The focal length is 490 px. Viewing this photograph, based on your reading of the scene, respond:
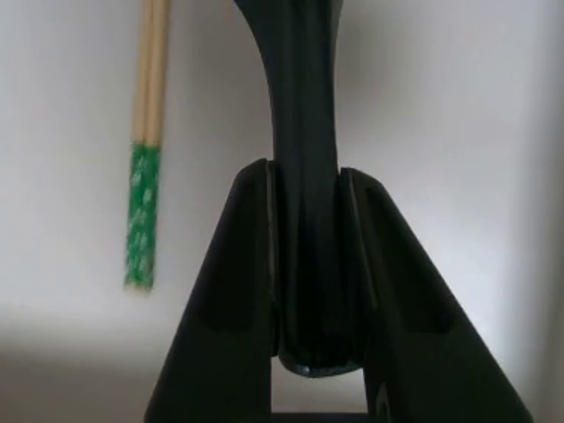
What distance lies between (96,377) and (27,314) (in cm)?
4.9

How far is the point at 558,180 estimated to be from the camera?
232 millimetres

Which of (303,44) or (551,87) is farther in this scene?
(551,87)

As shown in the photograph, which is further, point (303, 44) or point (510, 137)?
point (510, 137)

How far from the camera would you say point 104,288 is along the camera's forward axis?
0.809ft

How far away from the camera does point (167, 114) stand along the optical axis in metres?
0.233

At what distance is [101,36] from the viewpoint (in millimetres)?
234

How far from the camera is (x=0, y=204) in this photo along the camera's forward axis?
0.801ft

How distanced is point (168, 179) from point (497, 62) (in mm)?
166

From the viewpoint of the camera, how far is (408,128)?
0.232 metres

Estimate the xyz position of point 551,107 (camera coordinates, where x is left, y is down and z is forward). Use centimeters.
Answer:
(-12.6, -4.9, 23.0)

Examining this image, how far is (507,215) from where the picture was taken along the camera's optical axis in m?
0.234

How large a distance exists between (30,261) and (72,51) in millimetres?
108

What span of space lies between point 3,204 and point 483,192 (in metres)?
0.237

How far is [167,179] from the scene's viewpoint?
0.236 metres

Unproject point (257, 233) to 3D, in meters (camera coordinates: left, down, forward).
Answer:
(0.005, 0.004, 0.099)

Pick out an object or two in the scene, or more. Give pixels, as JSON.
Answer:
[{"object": "black utensil", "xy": [290, 47]}]
